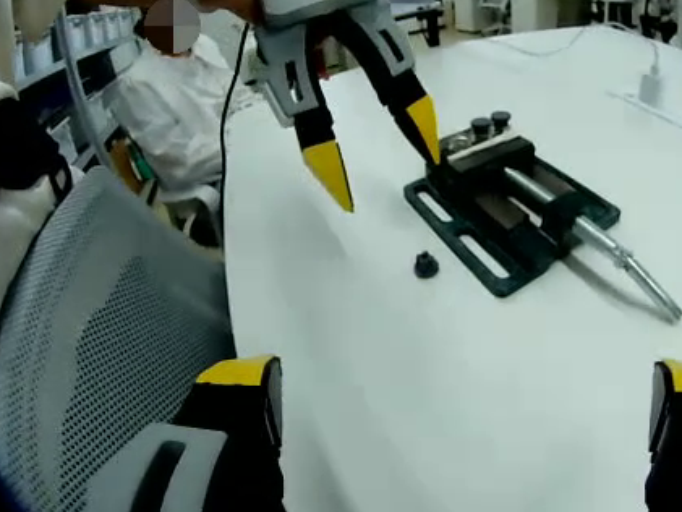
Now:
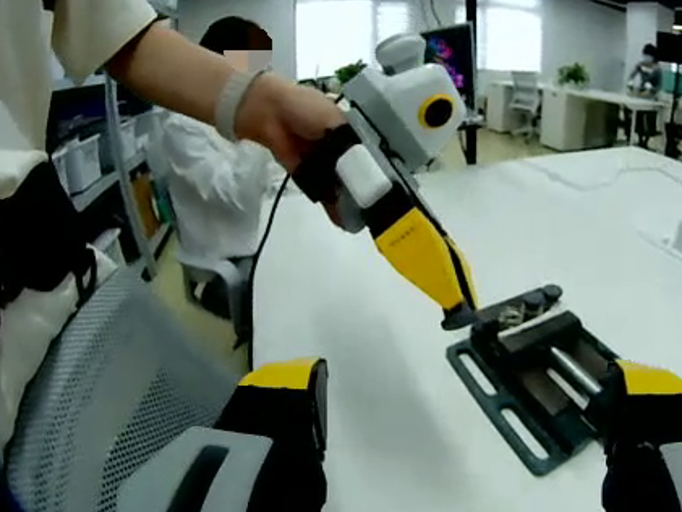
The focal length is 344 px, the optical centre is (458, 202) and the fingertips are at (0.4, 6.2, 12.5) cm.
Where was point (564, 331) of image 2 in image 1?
[517, 153]
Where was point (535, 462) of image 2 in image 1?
[495, 282]
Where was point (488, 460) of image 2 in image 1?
[449, 289]
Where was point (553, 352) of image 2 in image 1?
[506, 171]
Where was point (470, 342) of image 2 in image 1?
[427, 180]
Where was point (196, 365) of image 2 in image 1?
[170, 247]
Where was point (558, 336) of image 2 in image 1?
[510, 157]
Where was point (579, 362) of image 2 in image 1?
[534, 179]
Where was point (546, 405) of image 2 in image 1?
[502, 221]
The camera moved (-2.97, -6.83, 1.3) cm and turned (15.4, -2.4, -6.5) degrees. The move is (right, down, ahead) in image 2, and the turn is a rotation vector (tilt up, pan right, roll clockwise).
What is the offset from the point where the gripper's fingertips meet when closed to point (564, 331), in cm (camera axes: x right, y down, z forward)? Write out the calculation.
In image 1: (517, 153)
Lens distortion: too large to triangulate
Depth by eye ≈ 27.3 cm
Right of the camera ≈ 9.2 cm
Down from the camera ≈ 11.1 cm
From the fingertips = (right, down, depth) − fingertips = (9.2, 11.1, 27.3) − (0.4, 6.2, 12.5) = (8.8, 4.9, 14.8) cm
Between the fingers? no
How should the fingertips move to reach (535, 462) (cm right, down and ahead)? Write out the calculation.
In image 1: (495, 282)
Lens distortion: too large to triangulate
Depth by eye ≈ 18.9 cm
Right of the camera ≈ 5.5 cm
Down from the camera ≈ 18.5 cm
From the fingertips = (right, down, depth) − fingertips = (5.5, 18.5, 18.9) − (0.4, 6.2, 12.5) = (5.1, 12.3, 6.4) cm
Between the fingers? no
